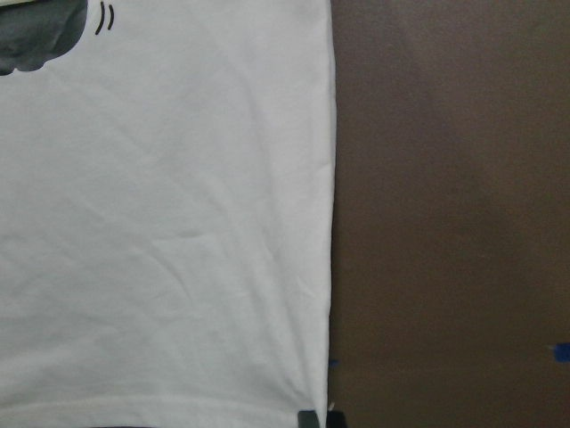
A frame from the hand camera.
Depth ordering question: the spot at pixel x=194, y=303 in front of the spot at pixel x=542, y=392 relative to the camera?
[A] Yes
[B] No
B
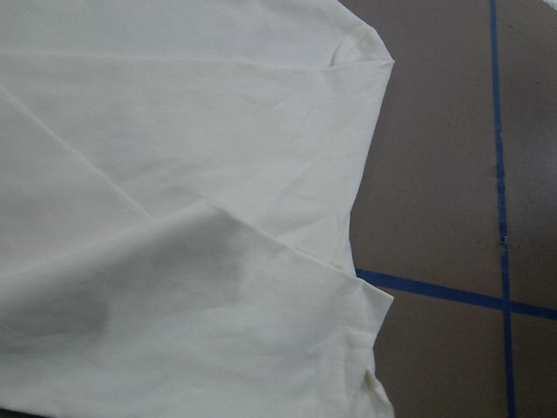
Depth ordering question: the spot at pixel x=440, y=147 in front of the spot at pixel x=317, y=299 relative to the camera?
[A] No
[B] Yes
A
